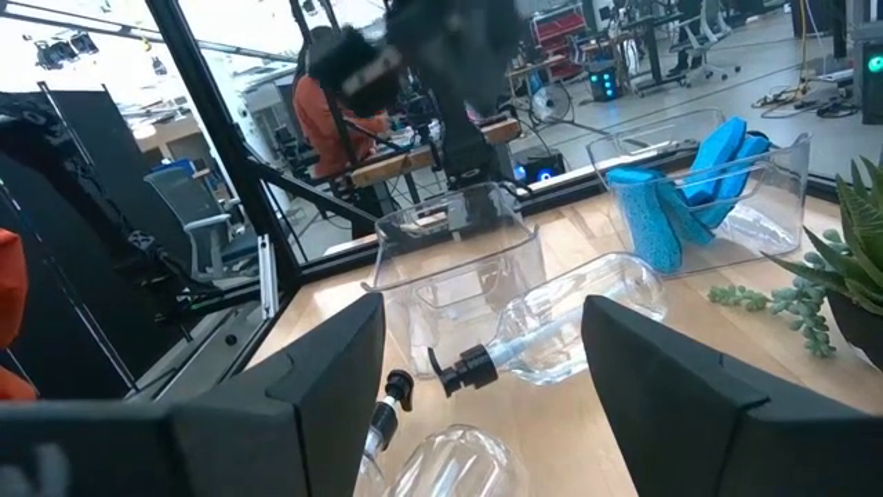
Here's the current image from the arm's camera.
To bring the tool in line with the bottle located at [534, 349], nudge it right.
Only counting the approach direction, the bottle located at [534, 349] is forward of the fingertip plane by 20.7 cm.
